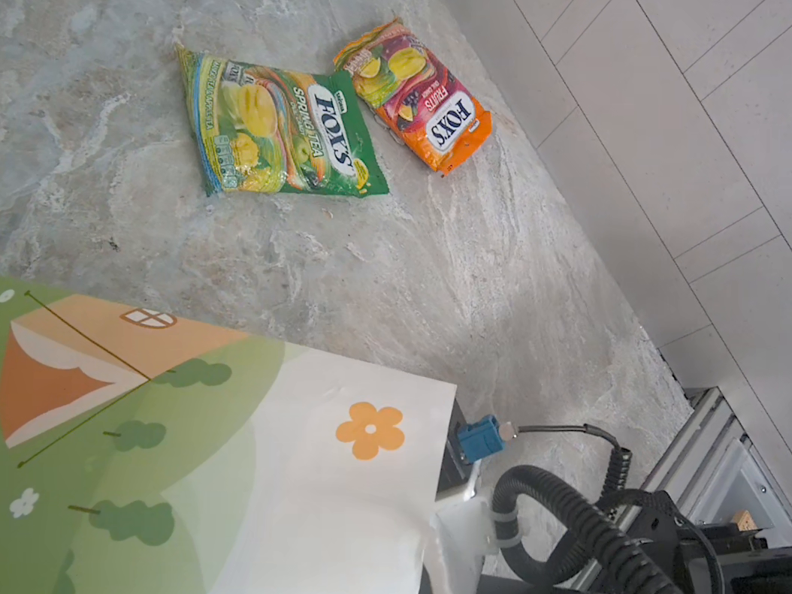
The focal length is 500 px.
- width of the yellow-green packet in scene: 159 mm.
